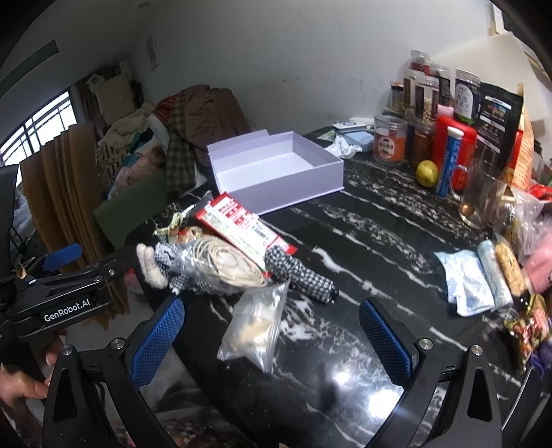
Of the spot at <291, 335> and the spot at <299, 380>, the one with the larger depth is the spot at <291, 335>.
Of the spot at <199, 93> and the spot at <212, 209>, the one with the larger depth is the spot at <199, 93>.
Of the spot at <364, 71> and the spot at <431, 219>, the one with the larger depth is the spot at <364, 71>.
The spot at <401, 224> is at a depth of 29.5 cm.
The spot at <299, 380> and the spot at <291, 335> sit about 5.1 cm from each other.
